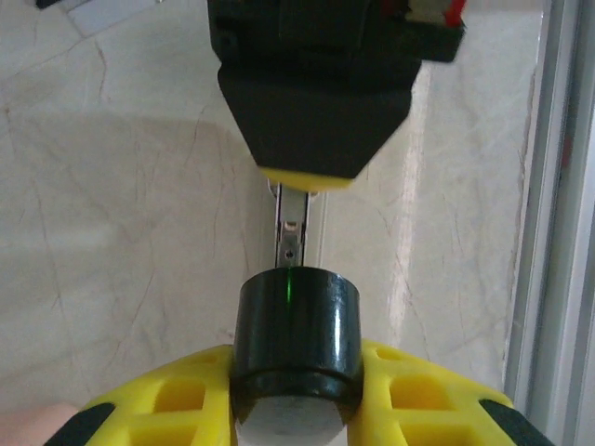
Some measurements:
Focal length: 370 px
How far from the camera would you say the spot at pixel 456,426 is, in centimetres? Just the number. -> 5.5
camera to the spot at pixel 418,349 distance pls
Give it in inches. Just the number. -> 8.3
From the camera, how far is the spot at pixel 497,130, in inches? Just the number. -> 8.1
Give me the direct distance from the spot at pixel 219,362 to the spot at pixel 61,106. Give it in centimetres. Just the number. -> 16.9
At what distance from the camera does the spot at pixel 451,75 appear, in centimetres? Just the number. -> 20.0
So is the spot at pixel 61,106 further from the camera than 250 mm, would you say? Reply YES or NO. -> NO
